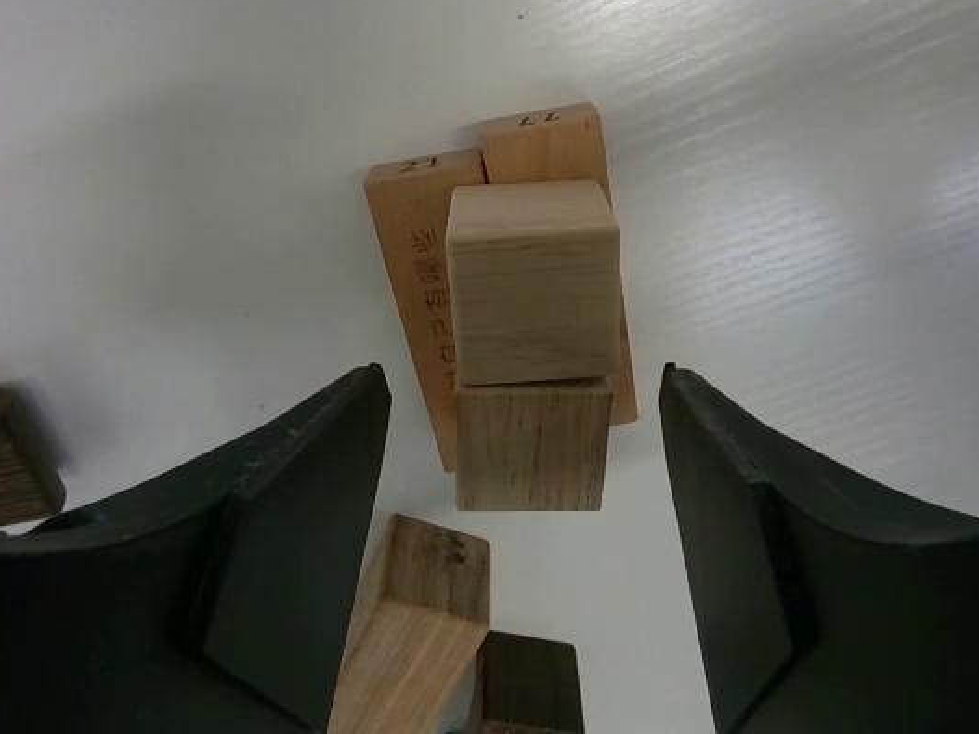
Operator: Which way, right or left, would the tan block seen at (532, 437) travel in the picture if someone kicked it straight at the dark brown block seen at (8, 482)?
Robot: left
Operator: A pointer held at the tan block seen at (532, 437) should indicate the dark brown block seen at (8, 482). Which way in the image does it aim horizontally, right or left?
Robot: left
